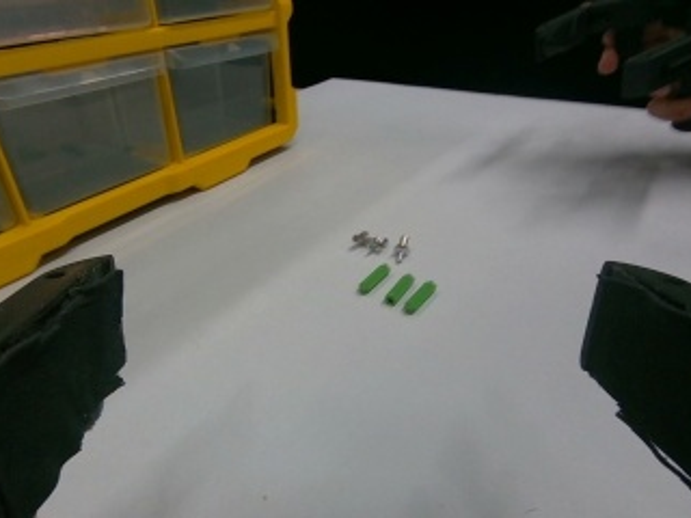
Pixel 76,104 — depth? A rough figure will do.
27 cm
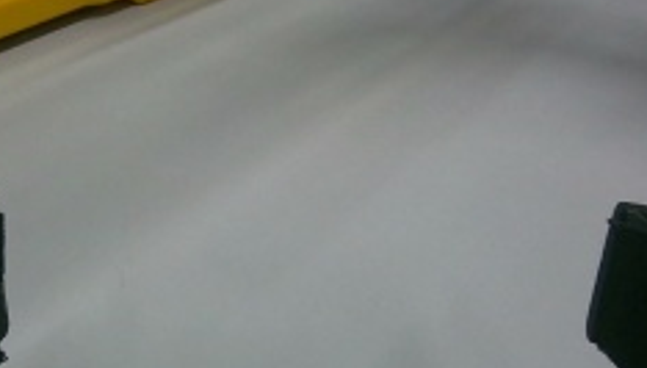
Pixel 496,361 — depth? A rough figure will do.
18 cm
